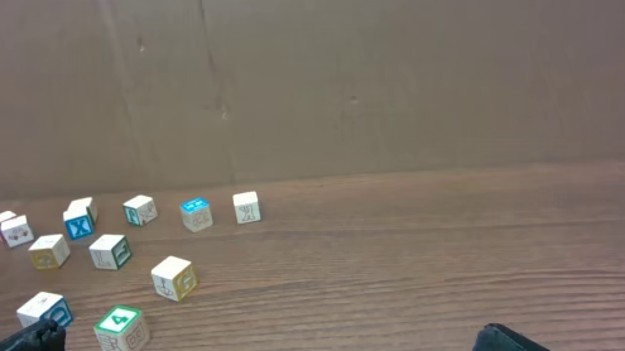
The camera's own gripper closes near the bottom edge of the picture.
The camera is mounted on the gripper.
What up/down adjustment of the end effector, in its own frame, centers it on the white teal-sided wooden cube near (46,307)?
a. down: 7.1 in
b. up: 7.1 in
a. down: 7.1 in

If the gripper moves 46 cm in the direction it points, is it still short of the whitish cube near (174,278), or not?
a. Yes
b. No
b. No

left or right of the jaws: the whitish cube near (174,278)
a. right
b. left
b. left

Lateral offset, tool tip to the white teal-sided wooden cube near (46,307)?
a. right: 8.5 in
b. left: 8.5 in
b. left: 8.5 in

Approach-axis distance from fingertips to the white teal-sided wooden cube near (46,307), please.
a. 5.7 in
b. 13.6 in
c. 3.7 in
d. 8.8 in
d. 8.8 in

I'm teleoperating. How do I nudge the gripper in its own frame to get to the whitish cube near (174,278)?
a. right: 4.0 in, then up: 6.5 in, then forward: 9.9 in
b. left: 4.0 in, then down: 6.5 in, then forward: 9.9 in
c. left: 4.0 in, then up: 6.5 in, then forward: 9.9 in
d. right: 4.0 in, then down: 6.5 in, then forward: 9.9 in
b. left: 4.0 in, then down: 6.5 in, then forward: 9.9 in

